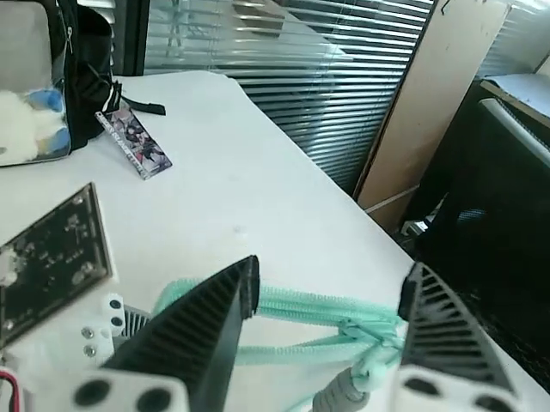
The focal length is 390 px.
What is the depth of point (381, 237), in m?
0.55
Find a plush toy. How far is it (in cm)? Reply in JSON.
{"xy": [26, 120], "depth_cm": 41.1}
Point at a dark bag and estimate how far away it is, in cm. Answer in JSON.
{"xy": [87, 69], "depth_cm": 44.3}
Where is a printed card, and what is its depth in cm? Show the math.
Position in the image: (133, 142)
Edge pixels: (112, 111), (158, 173)
Size in pixels = √((158 − 112)² + (173 − 111)²) = 77 px
Actual size ≈ 9.7 cm
Distance from the camera = focal length × actual size / size in pixels = 390 × 9.7 / 77 = 49.1 cm
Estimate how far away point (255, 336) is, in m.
0.38
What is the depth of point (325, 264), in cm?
48.1
